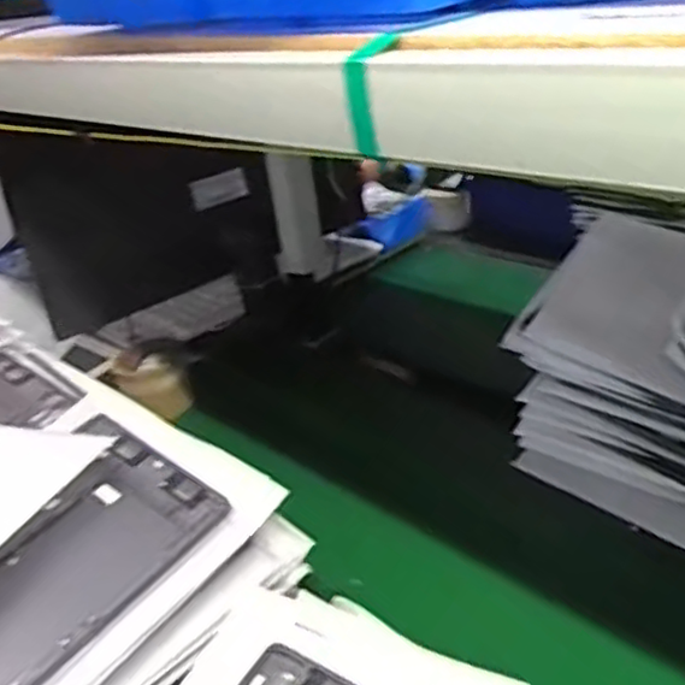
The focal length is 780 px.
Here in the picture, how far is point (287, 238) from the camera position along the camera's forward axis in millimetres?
1095

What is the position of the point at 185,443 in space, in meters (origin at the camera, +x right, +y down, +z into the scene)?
(-0.129, 0.080, 0.687)

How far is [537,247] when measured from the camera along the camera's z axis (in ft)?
3.85

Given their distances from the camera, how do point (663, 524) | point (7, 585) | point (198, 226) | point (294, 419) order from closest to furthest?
point (7, 585), point (663, 524), point (294, 419), point (198, 226)

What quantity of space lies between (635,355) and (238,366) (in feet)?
1.63

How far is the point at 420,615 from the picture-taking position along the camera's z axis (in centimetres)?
68.0

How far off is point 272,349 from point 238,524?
425mm

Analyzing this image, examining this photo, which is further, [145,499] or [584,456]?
[584,456]

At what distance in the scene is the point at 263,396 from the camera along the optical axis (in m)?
0.98

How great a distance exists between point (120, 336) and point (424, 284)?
0.42 m

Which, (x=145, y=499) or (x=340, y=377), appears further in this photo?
(x=340, y=377)

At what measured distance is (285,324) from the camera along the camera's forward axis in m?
1.03

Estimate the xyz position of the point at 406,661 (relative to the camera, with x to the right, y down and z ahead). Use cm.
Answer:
(4.2, 19.6, 53.4)

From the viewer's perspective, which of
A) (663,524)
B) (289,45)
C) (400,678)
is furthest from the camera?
(663,524)

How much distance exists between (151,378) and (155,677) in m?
0.43

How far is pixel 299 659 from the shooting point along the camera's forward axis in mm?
533

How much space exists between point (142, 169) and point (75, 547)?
498 millimetres

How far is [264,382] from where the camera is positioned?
0.99m

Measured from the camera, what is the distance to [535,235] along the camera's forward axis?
45.88 inches

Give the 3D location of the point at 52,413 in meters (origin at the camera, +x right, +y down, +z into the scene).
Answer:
(-0.254, 0.057, 0.726)

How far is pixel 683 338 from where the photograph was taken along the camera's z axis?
2.045 ft

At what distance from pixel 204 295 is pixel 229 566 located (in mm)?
565
